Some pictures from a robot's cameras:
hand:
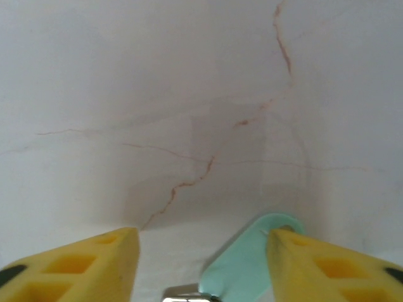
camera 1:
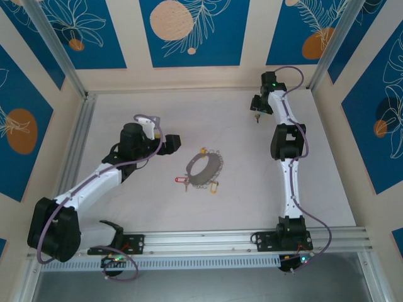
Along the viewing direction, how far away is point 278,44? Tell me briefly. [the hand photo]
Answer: Somewhere near 9.1 centimeters.
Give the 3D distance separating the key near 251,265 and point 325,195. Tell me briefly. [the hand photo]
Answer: Best guess: 3.9 centimeters.
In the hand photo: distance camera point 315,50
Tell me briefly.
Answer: About 9.0 centimeters.
